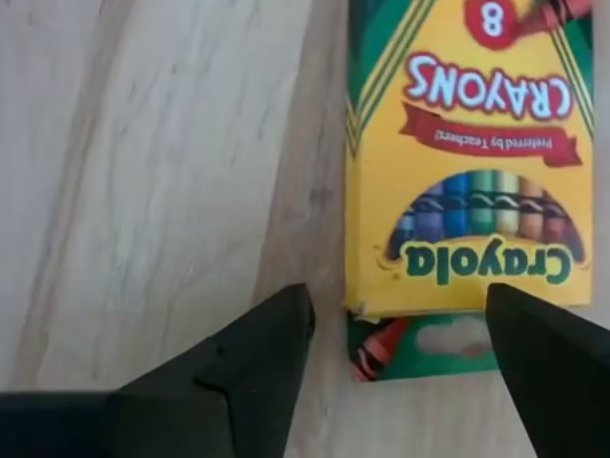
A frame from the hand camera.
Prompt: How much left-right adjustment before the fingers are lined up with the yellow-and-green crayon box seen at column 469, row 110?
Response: 15 mm to the right

